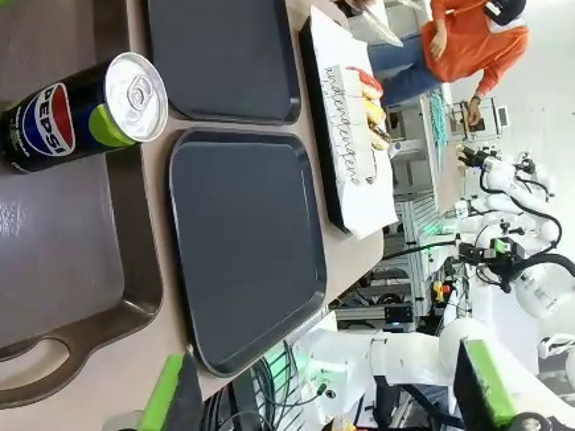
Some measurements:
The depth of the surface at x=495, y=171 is 259 centimetres.
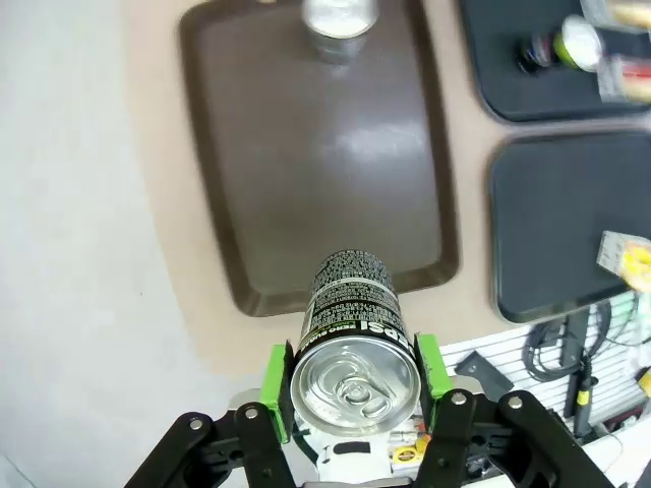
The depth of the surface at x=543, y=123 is 40 centimetres.
